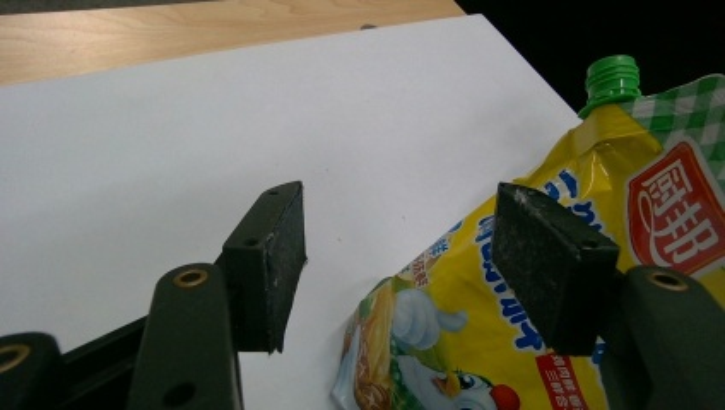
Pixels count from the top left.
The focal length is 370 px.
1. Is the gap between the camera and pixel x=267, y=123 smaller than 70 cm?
yes
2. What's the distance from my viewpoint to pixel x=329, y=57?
roughly 36.1 cm
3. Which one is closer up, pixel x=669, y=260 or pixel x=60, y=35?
pixel x=669, y=260
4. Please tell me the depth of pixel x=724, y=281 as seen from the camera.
roughly 8.9 cm
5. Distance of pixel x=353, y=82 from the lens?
roughly 35.8 cm
